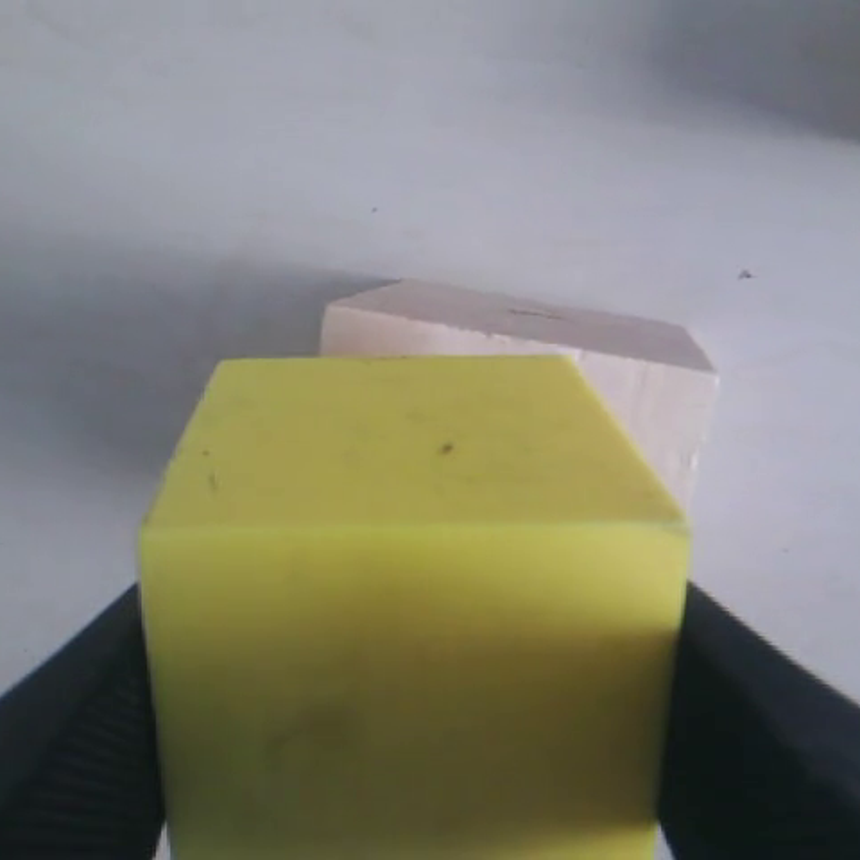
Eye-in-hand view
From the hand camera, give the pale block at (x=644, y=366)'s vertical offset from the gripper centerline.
0.7 inches up
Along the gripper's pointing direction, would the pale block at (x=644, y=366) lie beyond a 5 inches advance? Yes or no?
no
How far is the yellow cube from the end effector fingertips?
approximately 1.4 inches
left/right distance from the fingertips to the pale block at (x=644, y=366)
1.9 inches to the right
